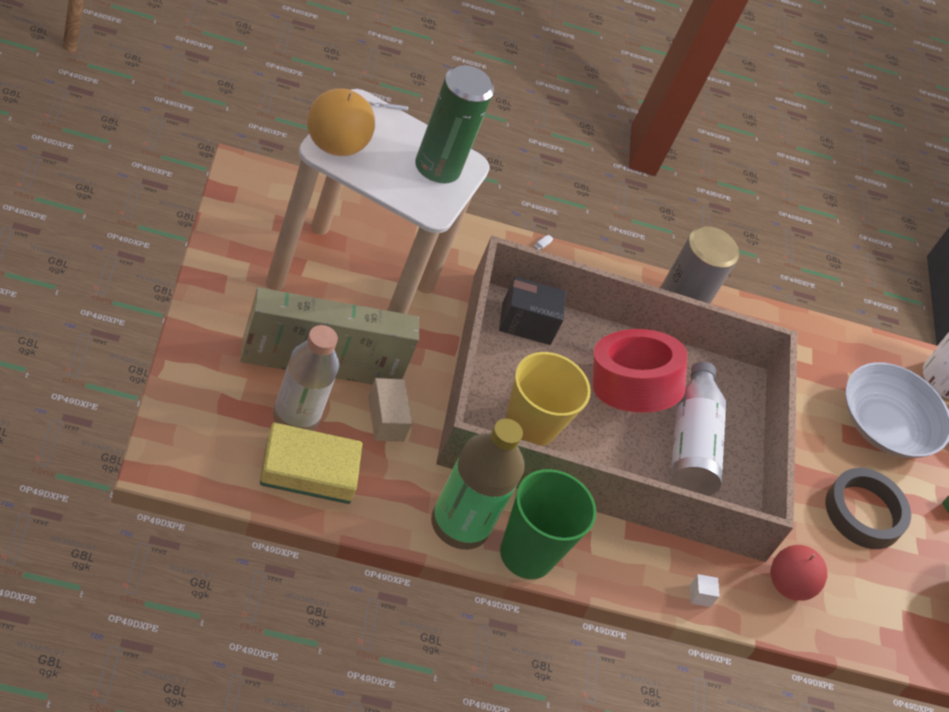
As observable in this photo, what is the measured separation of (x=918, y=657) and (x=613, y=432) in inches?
17.01

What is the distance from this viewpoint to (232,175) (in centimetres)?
203.5

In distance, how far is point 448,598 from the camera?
2.73 m

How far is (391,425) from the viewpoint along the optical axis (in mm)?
1827

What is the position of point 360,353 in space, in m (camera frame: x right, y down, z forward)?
(-0.128, -0.003, 1.849)

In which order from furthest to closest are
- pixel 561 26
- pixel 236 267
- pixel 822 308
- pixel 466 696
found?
pixel 561 26
pixel 822 308
pixel 466 696
pixel 236 267

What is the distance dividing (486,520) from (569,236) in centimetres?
166.1

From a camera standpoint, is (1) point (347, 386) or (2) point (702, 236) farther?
(2) point (702, 236)

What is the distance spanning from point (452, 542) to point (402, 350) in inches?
8.85

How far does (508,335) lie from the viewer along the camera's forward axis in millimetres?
1998

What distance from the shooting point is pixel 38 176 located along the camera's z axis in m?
3.04

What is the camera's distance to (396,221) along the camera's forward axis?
2.07 metres

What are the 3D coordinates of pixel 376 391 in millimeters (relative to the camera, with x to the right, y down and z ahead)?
(-111, 40, 1850)

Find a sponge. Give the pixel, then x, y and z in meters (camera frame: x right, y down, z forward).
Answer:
(311,463), at (-0.175, 0.116, 1.766)

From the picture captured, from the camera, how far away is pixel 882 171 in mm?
3771

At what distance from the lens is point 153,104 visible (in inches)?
127.62

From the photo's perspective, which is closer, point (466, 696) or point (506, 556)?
point (506, 556)

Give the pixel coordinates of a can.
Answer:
(702,264)

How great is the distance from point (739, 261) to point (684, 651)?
97.0 cm
